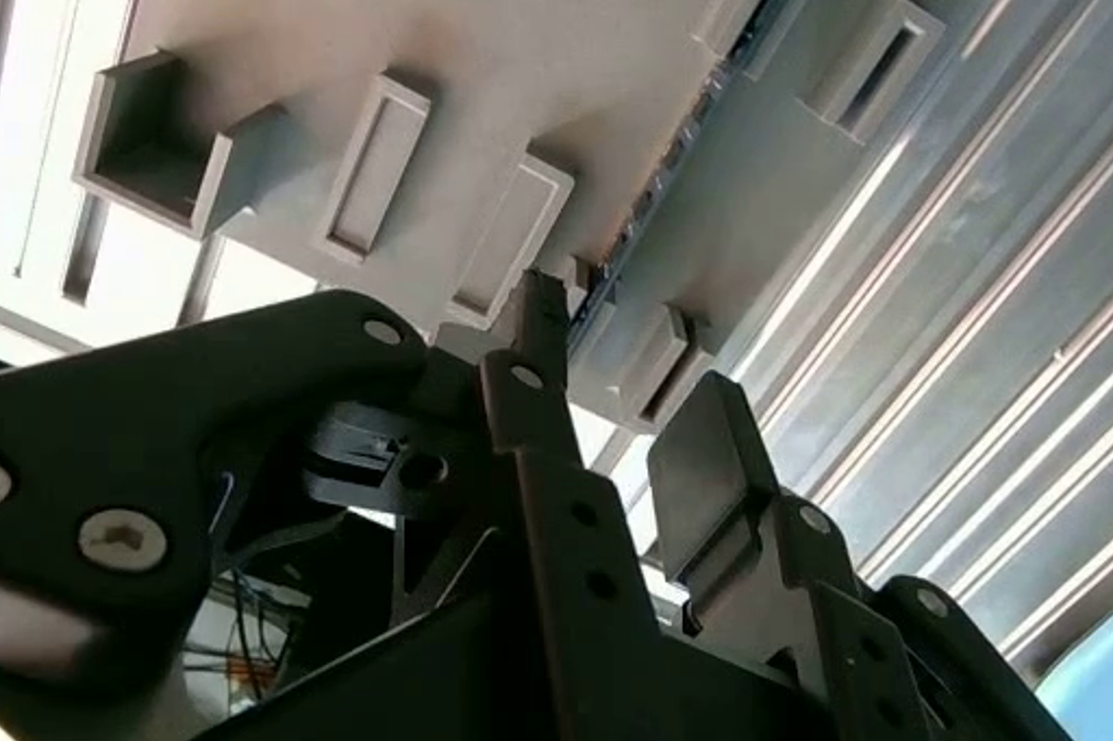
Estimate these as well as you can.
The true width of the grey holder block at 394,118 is 0.018m.
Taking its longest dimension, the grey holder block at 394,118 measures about 0.058m.
